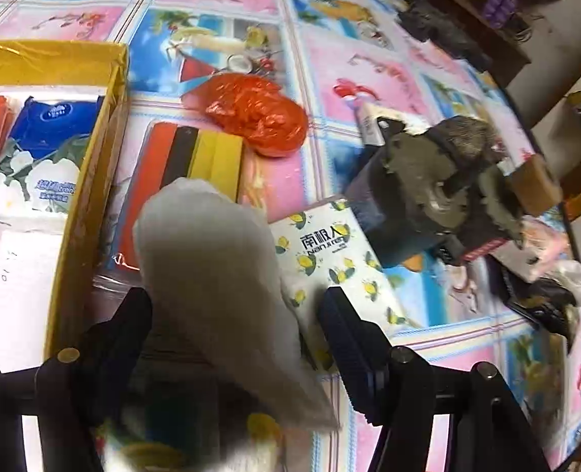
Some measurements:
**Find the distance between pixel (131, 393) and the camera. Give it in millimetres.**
Approximately 108 millimeters.

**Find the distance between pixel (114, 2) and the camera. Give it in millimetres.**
Approximately 198 millimeters.

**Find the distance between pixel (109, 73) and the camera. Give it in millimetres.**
Approximately 137 millimeters.

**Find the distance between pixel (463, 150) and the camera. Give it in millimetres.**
Approximately 211 millimeters.

